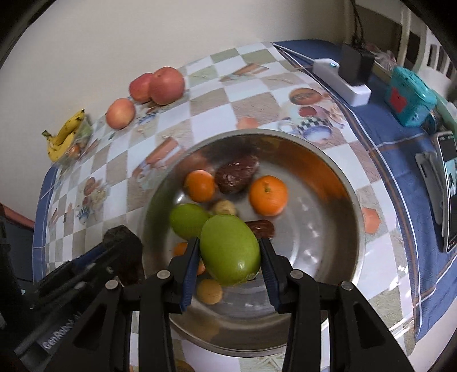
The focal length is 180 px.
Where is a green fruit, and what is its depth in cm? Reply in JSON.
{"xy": [229, 245], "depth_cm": 10.1}
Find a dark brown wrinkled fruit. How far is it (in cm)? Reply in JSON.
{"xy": [234, 176], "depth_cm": 18.3}
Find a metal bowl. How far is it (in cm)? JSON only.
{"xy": [319, 227], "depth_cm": 16.3}
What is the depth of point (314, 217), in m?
0.169
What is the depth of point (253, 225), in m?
0.157
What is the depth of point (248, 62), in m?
0.301
